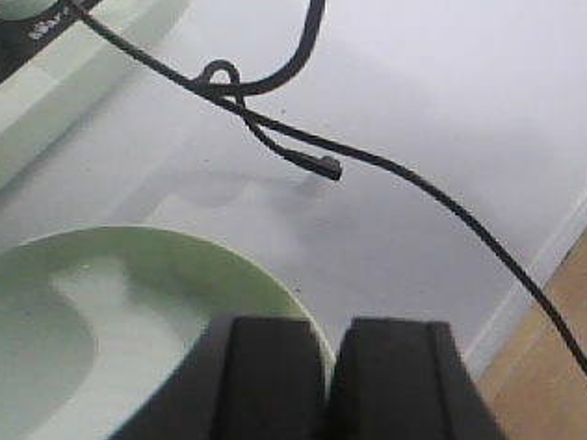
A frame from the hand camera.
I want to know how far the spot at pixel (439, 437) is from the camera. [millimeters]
91 millimeters
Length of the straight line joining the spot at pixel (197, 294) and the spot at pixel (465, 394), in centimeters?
28.8 centimeters
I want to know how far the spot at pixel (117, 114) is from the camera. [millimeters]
436 millimeters
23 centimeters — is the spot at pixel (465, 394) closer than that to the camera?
yep
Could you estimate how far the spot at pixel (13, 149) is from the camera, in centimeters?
37.1 centimeters
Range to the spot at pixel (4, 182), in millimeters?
386 millimeters
